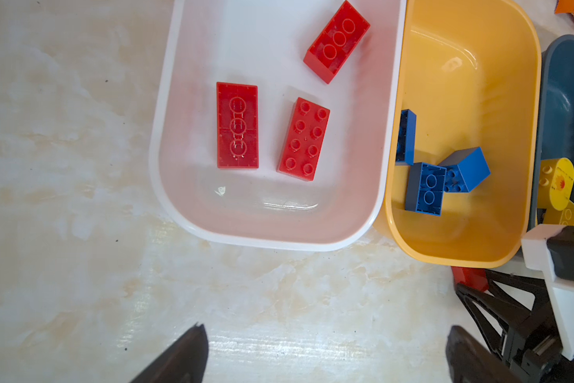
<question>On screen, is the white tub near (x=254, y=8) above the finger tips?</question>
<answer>Yes.</answer>
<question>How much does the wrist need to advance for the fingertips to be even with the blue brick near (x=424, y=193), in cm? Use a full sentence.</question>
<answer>The remaining forward travel before the fingers are even with the blue brick near (x=424, y=193) is 17.8 centimetres.</answer>
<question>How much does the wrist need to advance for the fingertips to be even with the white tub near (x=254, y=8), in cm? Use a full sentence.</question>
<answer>The remaining forward travel before the fingers are even with the white tub near (x=254, y=8) is 22.5 centimetres.</answer>
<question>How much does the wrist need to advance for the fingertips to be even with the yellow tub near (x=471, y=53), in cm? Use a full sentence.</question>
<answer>The remaining forward travel before the fingers are even with the yellow tub near (x=471, y=53) is 28.6 centimetres.</answer>
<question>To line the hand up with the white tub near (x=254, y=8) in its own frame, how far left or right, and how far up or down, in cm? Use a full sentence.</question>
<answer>The in-plane displacement from the gripper axis to the white tub near (x=254, y=8) amounts to 6.3 centimetres left and 11.6 centimetres up.</answer>
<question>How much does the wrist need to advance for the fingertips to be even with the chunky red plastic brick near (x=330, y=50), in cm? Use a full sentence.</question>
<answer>The remaining forward travel before the fingers are even with the chunky red plastic brick near (x=330, y=50) is 21.2 centimetres.</answer>
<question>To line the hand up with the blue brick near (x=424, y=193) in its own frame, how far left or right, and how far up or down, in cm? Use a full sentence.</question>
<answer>The sideways and vertical offset from the gripper's axis to the blue brick near (x=424, y=193) is 10.4 centimetres right and 3.9 centimetres down.</answer>
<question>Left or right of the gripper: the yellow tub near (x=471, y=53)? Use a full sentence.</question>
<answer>To bring the tool in line with the yellow tub near (x=471, y=53), nudge it right.</answer>
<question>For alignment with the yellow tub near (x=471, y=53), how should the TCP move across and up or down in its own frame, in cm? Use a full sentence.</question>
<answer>To center the yellow tub near (x=471, y=53) on the tool axis, the gripper moves 17.8 centimetres right and 8.0 centimetres up.</answer>
